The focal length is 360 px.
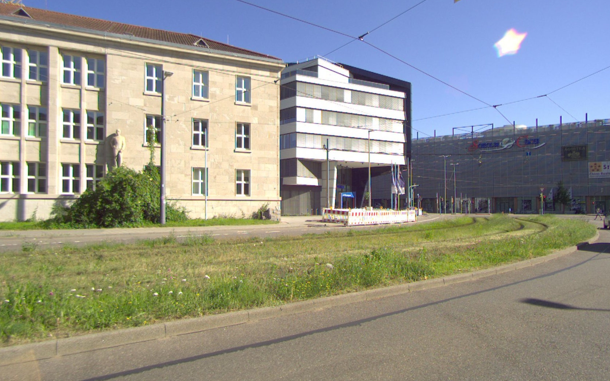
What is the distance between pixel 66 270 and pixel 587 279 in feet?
33.7

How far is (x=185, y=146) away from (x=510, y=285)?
76.8 ft

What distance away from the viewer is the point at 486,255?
8986 mm

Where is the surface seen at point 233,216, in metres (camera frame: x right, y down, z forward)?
(-5.50, 1.92, 27.10)

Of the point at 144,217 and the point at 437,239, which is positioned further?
the point at 144,217

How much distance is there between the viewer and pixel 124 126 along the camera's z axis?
2438 centimetres

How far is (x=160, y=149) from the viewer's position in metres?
20.8

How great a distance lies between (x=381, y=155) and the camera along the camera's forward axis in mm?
59943

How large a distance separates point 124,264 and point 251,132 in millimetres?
21368

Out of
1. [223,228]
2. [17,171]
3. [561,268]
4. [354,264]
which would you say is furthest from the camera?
[17,171]

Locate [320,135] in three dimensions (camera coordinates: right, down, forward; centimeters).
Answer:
(232, -803, 5481)

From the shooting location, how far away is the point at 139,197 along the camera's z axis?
20.0m

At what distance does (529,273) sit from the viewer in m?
8.01

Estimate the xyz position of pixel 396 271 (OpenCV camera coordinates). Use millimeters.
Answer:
(1698, 1451, 6760)

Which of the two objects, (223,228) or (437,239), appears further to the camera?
(223,228)

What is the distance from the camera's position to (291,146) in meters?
53.1

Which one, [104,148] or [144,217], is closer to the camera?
[144,217]

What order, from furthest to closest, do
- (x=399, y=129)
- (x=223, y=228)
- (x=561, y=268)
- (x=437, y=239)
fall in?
(x=399, y=129) → (x=223, y=228) → (x=437, y=239) → (x=561, y=268)

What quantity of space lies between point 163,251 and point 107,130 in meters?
18.5

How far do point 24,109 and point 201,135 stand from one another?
1302cm

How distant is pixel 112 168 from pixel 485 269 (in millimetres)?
18653

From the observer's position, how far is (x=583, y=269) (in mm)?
8337

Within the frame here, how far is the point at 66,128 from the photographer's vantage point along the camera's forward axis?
23214 mm
